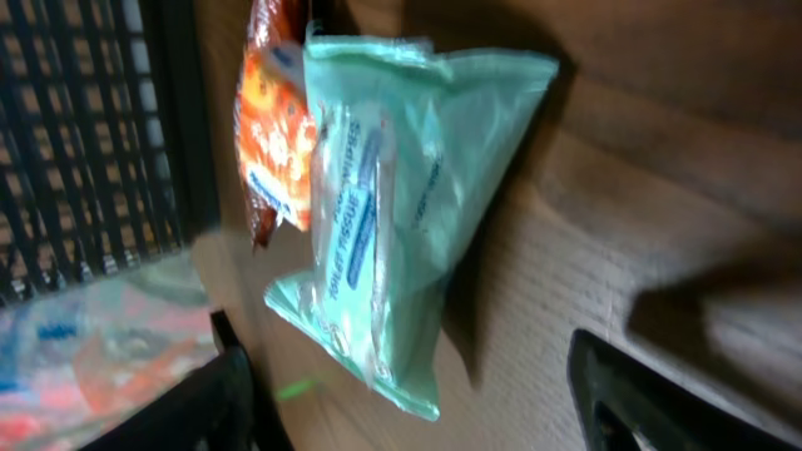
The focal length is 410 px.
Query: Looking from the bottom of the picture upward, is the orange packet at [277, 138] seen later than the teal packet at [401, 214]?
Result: yes
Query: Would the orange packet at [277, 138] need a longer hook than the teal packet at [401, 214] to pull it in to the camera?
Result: yes
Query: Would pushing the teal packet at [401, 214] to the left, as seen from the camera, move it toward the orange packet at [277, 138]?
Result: yes
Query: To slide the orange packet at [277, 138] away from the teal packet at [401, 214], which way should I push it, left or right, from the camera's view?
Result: left
